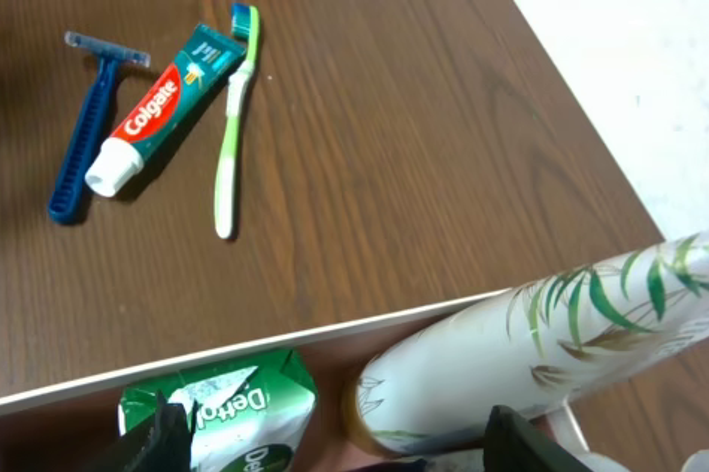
For it to be horizontally centred in the picture, the green toothbrush near (224,230) would have to travel to the right.
the green toothbrush near (224,230) is the destination; in depth from the camera, the green Dettol soap packet near (250,393) goes farther
Toward the green Dettol soap packet near (250,393), the green toothbrush near (224,230) must move in the image in this vertical direction: down.
Keeping the gripper fixed, to line up with it the green Dettol soap packet near (250,393) would have to be pushed in this view to the right.
